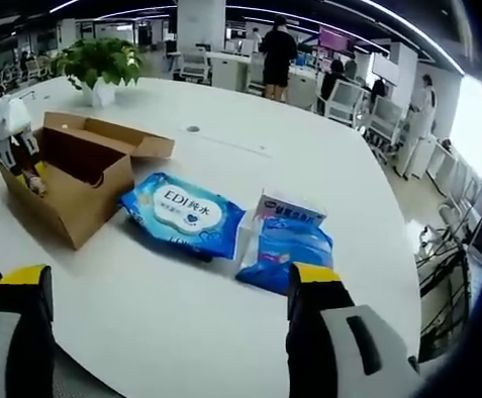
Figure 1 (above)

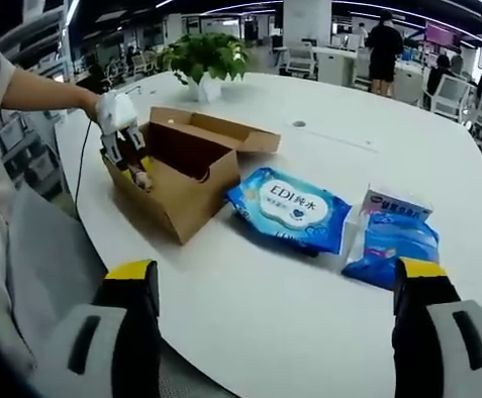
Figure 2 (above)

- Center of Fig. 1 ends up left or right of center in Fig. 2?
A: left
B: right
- B
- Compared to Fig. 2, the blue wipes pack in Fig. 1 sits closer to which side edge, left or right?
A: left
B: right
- A
